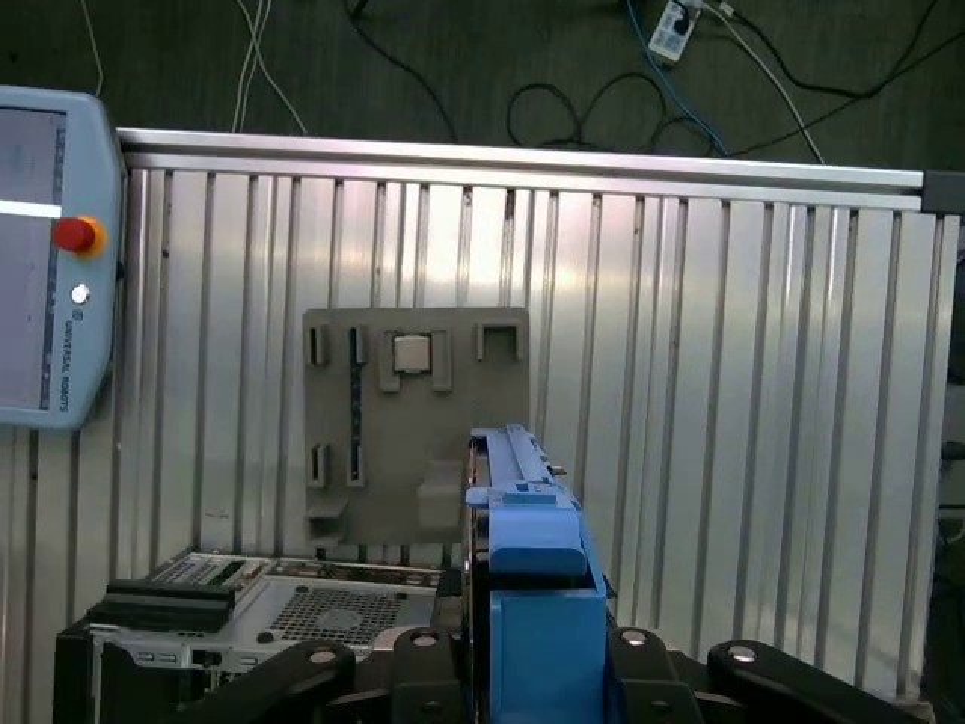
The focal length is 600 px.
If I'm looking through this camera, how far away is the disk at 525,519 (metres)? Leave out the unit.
0.115

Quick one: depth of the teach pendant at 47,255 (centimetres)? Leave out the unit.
52.3

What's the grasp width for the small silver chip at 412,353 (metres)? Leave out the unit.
0.034

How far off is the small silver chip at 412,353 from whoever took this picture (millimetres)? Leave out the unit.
541

